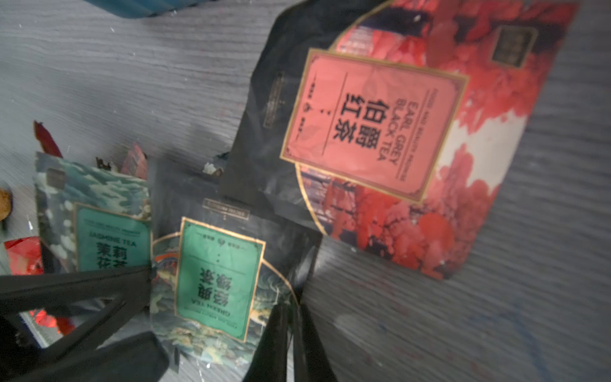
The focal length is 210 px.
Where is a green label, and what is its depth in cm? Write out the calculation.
Location: (219, 256)
Endpoints: (178, 272), (255, 288)
Apparent span = √((255 - 178)² + (288 - 272)²) = 79 px
Physical span ≈ 3.3 cm
Distance = focal length × physical span / apparent span = 210 × 3.3 / 79 = 8.8 cm
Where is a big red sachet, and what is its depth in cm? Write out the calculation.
Location: (393, 94)
Endpoints: (266, 45), (516, 146)
Apparent span = √((516 - 266)² + (146 - 45)²) = 270 px
Physical span ≈ 8.6 cm
Distance = focal length × physical span / apparent span = 210 × 8.6 / 270 = 6.7 cm
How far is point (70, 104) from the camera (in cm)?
17.1
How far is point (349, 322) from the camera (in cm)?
8.7
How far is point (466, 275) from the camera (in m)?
0.07
